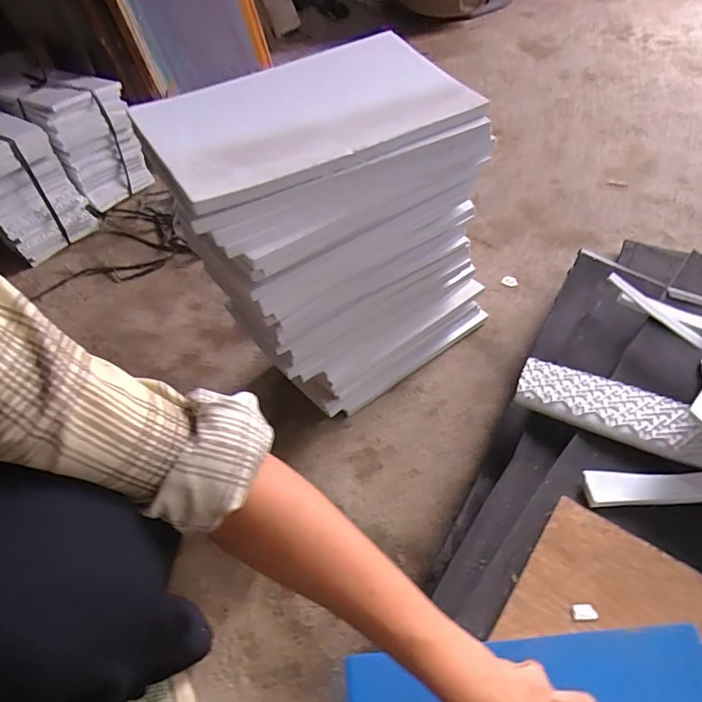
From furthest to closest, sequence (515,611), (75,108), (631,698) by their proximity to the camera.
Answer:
(75,108), (515,611), (631,698)

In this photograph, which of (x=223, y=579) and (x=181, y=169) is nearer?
(x=181, y=169)

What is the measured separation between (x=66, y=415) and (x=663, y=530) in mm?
525

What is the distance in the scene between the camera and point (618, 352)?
1.962 ft

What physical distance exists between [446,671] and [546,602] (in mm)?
190

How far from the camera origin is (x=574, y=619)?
1.327 ft

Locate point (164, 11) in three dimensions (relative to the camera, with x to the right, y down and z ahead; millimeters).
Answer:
(-421, -767, 1041)

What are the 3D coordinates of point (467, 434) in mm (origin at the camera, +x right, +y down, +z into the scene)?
(163, 116, 644)

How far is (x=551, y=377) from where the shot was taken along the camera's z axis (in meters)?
0.557

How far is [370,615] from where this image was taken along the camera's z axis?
0.890ft

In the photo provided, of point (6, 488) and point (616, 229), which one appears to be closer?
point (6, 488)

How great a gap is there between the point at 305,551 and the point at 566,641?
0.258 meters

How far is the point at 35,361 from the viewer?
0.686 feet

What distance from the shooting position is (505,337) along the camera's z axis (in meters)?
0.752

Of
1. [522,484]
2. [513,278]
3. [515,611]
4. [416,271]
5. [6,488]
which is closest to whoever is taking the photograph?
[6,488]

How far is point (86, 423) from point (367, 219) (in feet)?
0.998

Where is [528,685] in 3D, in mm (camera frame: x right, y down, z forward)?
(119, 224, 308)

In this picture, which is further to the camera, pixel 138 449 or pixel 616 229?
pixel 616 229

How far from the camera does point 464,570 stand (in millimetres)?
455

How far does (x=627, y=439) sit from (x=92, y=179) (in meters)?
1.104

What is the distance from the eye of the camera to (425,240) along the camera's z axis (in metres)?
0.544

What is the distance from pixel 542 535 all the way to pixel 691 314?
38.2 centimetres

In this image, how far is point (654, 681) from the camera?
0.348 metres
